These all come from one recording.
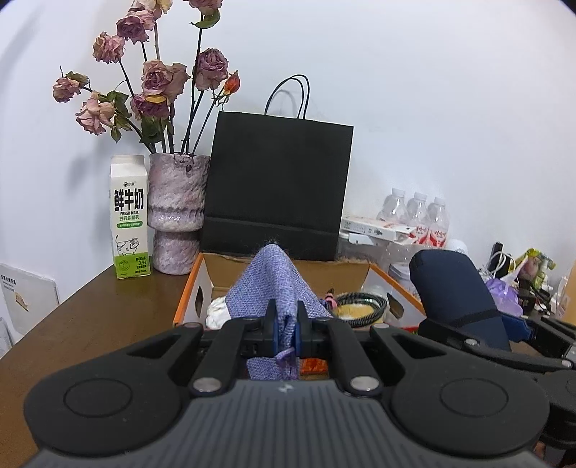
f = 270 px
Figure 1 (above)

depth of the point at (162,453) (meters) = 0.034
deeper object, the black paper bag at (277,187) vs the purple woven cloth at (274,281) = black paper bag
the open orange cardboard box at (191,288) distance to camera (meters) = 0.326
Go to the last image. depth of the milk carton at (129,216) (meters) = 0.430
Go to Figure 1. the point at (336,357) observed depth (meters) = 0.074
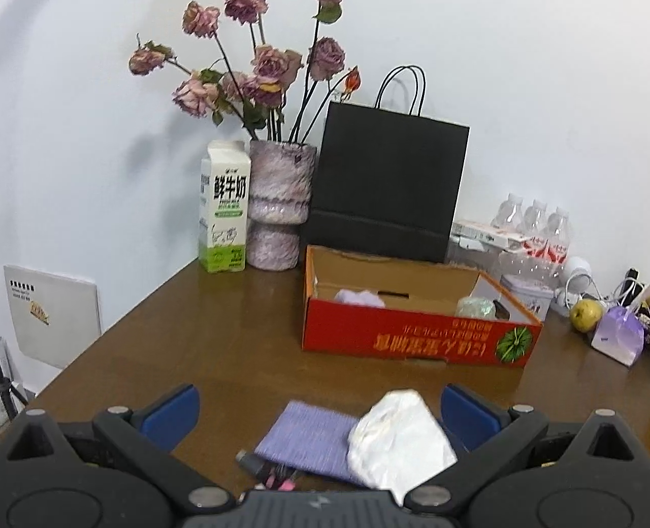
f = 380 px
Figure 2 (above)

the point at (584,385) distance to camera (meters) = 0.443
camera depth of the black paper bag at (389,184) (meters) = 0.646
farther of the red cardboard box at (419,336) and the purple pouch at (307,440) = red cardboard box
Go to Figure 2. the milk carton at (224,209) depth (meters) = 0.632
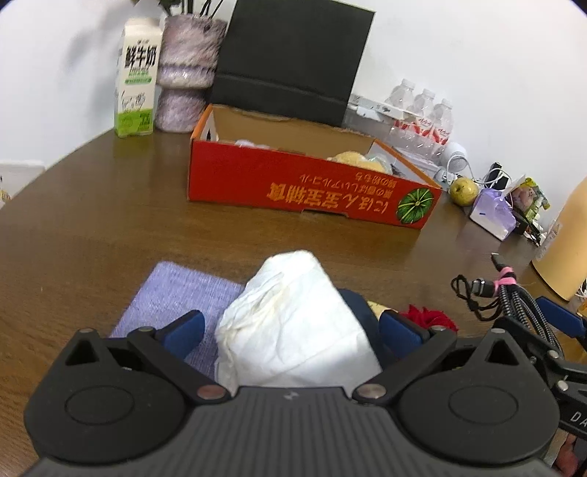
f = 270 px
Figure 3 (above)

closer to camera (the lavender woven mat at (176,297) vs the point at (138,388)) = point at (138,388)
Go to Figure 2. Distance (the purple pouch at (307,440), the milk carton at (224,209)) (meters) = 0.447
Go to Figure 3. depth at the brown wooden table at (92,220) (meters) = 0.216
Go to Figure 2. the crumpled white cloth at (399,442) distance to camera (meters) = 0.260
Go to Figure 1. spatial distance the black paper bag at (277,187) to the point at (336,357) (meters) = 0.422
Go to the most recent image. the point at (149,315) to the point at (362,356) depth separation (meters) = 0.033
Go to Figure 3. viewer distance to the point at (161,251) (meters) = 0.211
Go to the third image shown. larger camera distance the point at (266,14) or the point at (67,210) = point at (266,14)
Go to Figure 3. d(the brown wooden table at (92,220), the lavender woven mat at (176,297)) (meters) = 0.141
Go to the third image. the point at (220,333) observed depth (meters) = 0.130
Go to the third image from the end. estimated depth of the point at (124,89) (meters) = 0.493
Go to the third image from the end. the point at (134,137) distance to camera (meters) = 0.534
